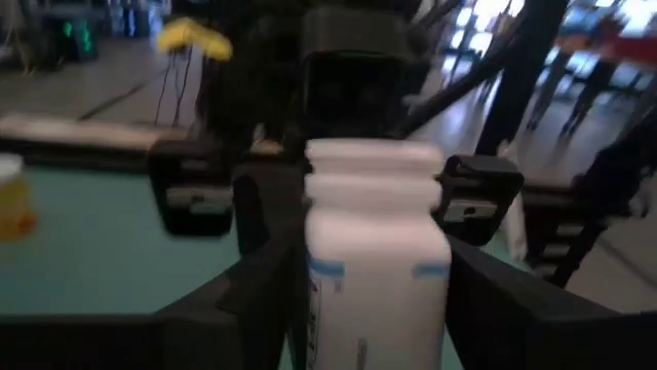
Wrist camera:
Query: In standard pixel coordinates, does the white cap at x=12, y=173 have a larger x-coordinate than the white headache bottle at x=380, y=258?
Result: no
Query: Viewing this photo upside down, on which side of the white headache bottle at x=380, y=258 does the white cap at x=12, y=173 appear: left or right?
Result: right
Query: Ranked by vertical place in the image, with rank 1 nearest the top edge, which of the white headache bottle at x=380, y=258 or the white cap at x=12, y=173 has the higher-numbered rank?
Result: the white headache bottle
